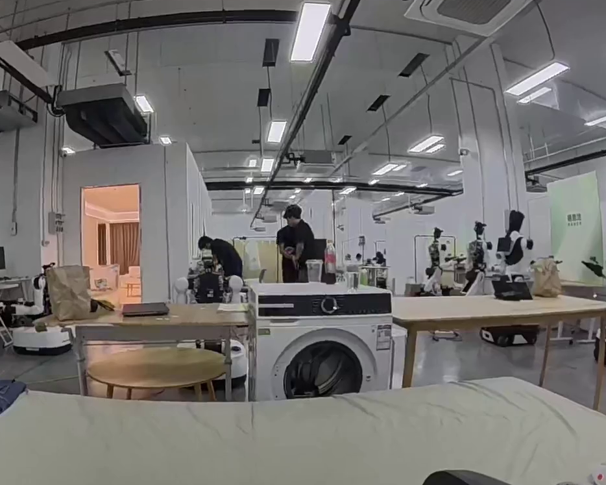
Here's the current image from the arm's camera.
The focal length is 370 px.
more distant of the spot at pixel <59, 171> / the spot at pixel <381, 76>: spot at pixel <381, 76>
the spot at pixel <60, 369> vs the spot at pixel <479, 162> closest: spot at pixel <60, 369>
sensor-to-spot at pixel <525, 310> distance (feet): 5.7
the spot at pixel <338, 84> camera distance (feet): 28.1
